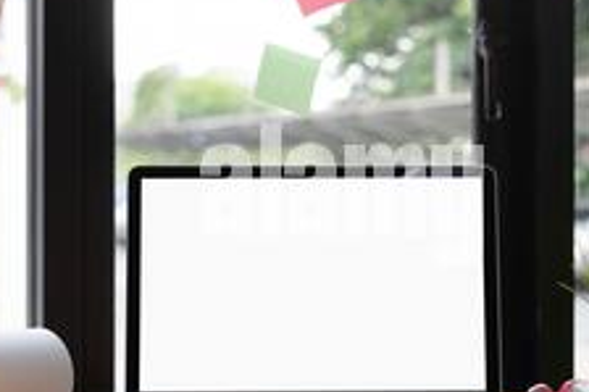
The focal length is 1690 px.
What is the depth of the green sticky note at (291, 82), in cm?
235.0
